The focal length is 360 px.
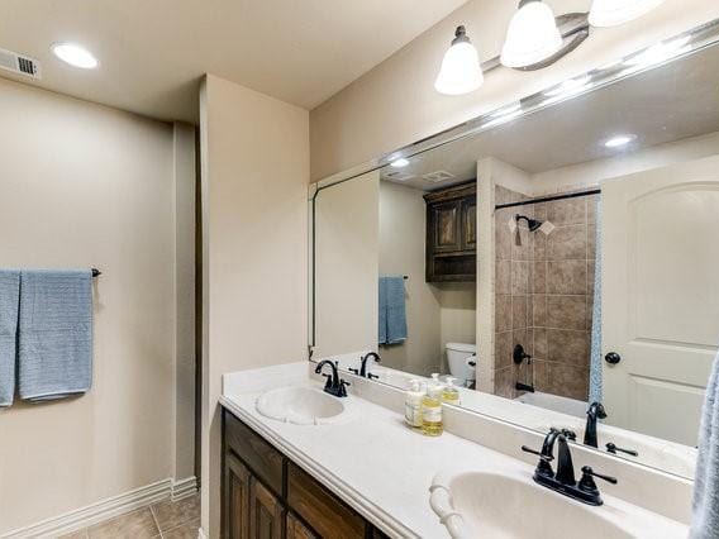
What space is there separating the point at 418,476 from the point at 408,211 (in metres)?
1.08

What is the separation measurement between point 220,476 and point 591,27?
7.50ft

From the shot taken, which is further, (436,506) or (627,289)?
(627,289)

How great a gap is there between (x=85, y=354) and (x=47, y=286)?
0.40 m

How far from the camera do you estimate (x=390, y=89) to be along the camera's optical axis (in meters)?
1.67

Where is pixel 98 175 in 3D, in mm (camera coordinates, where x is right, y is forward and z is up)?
(-1485, 1992, 534)

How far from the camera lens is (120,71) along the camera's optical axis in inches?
66.0

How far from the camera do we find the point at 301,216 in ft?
6.91

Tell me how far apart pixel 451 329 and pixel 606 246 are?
62 cm

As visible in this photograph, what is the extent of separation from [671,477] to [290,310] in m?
1.63

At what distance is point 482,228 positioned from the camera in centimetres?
139

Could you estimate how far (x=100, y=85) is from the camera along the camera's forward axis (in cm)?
179

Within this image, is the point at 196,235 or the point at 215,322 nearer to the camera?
the point at 215,322

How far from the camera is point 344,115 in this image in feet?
6.26

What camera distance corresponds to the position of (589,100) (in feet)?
3.61

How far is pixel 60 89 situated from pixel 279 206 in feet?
4.20

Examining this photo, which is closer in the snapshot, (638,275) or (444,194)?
(638,275)

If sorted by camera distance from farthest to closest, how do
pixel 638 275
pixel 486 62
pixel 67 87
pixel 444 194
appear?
pixel 67 87 > pixel 444 194 > pixel 486 62 > pixel 638 275

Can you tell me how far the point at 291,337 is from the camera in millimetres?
2041

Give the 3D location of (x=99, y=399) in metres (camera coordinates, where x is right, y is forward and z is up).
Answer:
(-1.47, 1.99, -0.73)

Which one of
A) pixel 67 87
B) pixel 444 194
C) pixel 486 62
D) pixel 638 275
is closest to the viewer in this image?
pixel 638 275

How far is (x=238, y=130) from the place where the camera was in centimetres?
184

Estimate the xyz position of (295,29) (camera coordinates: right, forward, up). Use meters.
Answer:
(-0.26, 1.46, 0.97)
